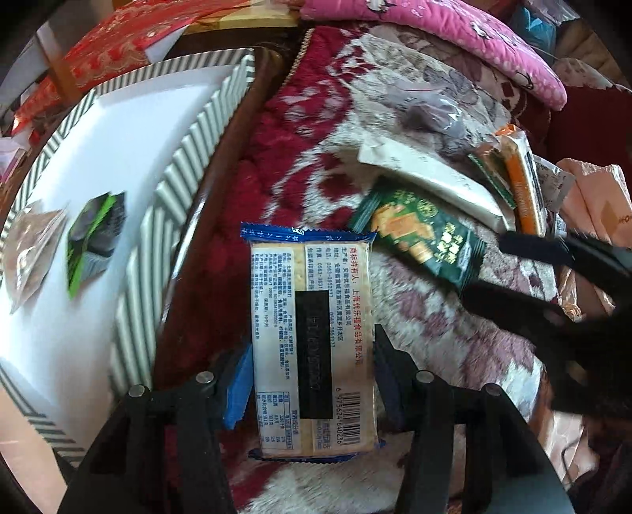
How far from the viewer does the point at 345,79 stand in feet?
0.724

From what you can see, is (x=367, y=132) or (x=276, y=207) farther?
(x=367, y=132)

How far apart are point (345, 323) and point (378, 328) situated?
0.74 inches

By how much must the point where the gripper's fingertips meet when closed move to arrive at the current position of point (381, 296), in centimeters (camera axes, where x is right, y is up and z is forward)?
(3.9, 1.7, 0.8)

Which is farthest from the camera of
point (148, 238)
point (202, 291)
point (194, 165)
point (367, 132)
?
point (367, 132)

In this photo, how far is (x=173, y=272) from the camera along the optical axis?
4.61 inches

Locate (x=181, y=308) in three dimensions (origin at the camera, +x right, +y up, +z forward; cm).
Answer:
(-8.0, -2.5, 12.9)

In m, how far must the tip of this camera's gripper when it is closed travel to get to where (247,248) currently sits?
0.066

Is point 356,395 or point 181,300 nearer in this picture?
point 356,395

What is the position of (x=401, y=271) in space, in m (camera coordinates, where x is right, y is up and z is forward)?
(0.053, -0.003, 0.144)

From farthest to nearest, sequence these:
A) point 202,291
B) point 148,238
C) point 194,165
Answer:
1. point 202,291
2. point 194,165
3. point 148,238

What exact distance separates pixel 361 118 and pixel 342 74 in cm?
11.4

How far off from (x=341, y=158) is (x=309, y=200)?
0.157 ft

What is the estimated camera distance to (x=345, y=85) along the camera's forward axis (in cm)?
21.6

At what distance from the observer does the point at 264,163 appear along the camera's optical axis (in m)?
0.176

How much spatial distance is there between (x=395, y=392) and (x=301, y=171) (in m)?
0.152

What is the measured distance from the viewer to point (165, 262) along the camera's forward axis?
108 millimetres

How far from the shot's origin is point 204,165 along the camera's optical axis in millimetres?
134

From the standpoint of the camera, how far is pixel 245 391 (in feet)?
0.276

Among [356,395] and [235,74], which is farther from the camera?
[235,74]

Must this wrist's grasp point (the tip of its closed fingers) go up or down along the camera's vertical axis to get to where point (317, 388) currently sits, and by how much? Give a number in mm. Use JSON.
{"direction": "down", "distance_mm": 18}

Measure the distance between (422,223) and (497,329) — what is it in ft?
0.327

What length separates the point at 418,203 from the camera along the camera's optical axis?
15.1cm

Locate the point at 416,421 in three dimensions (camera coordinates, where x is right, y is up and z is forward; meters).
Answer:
(0.033, -0.050, 0.062)

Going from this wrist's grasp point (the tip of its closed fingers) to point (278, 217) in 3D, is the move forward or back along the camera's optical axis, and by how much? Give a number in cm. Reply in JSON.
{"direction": "forward", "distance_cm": 2.8}

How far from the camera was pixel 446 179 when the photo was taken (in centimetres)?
15.3

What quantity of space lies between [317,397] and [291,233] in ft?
0.249
